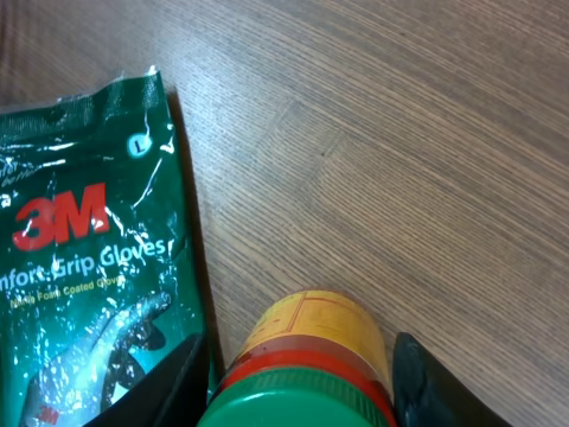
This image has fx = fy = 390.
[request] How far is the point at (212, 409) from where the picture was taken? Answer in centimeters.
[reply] 7.3 centimeters
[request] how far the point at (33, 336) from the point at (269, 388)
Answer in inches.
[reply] 7.7 inches
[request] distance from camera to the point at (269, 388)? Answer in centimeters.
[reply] 7.2 centimeters
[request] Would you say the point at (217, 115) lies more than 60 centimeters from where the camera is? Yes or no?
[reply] No
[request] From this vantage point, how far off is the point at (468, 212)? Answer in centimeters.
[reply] 20.9 centimeters
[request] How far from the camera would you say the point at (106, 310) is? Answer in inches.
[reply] 8.3 inches
